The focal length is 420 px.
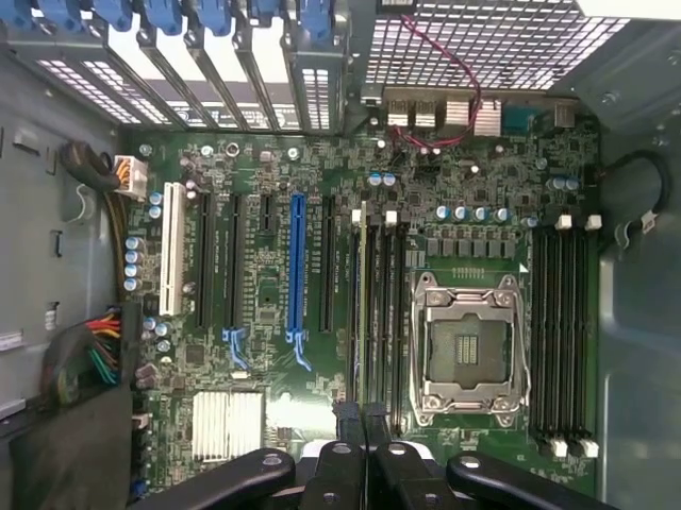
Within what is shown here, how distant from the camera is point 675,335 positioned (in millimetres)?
224

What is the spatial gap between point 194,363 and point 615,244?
289mm

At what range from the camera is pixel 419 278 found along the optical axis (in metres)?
0.283

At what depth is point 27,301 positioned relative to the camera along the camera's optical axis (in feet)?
0.662

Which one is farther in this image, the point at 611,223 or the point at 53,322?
the point at 611,223

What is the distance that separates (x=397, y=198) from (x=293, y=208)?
0.071 m

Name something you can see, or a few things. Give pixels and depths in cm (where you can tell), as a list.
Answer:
- ram (362, 308)
- motherboard (265, 351): 28.0 cm
- empty CPU socket (468, 344): 28.0 cm

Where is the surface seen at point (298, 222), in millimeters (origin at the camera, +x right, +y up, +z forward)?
(-27, 25, 279)

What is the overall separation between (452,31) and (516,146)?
0.401 ft

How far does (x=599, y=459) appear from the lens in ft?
0.914

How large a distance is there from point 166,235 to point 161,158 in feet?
0.183

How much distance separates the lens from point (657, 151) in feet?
0.772

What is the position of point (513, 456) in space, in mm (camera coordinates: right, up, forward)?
(118, -133, 281)

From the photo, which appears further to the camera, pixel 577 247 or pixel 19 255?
pixel 577 247

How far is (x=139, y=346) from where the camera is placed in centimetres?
27.2

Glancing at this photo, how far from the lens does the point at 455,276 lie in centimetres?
28.3

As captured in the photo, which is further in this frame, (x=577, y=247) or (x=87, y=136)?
(x=577, y=247)

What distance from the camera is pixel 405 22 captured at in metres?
0.177
